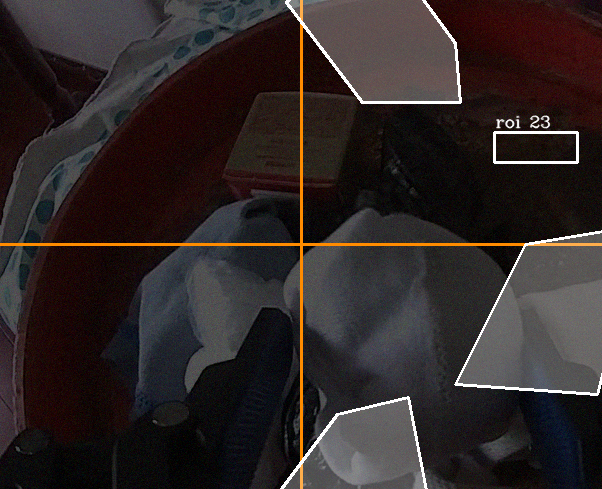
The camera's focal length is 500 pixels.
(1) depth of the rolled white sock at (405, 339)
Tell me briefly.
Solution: It's roughly 9.6 cm from the lens.
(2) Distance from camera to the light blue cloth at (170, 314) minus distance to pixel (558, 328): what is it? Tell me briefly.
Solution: Looks like 5.0 cm.
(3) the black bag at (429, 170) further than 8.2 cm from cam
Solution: Yep.
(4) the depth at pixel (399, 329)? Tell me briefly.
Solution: Maybe 9.7 cm.
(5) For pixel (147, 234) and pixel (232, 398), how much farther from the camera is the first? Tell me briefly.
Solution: Pixel (147, 234) is 14.8 cm farther back.
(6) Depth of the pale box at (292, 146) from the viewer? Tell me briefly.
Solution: It's about 17.9 cm away.
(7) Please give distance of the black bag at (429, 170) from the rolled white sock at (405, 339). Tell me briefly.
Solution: Around 8.8 cm.
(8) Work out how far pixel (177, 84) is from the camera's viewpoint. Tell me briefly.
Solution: The camera is 22.9 cm from pixel (177, 84).
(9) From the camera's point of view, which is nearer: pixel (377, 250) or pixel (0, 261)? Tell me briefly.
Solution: Pixel (377, 250) is in front.
